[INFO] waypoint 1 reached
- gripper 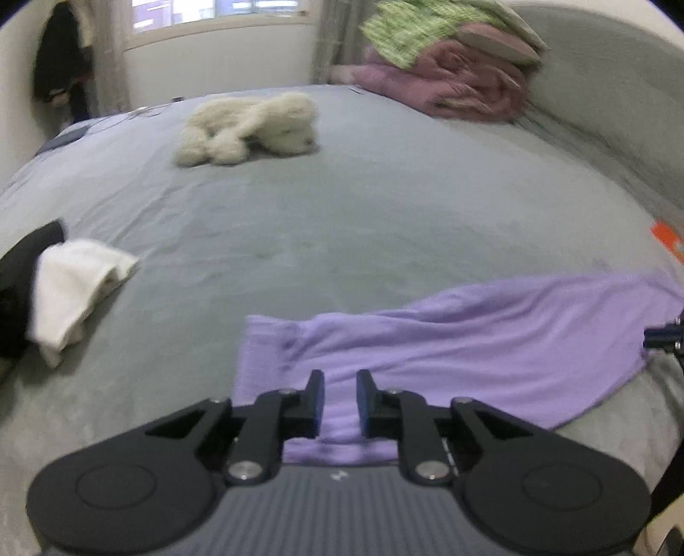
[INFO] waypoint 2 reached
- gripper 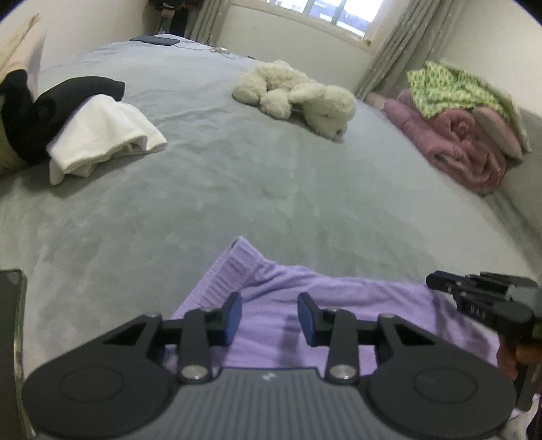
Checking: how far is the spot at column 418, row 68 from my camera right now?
around 1.656 meters
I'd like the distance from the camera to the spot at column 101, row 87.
around 0.215 meters
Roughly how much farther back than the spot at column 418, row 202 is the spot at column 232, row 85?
around 0.112 meters
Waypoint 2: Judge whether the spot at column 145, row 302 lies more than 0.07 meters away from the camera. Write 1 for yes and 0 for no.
1
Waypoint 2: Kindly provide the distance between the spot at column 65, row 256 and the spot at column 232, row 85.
around 0.596 meters
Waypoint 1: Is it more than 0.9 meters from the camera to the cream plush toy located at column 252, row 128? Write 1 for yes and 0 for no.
0
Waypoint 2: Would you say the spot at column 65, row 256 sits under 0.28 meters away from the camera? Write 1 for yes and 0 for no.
1
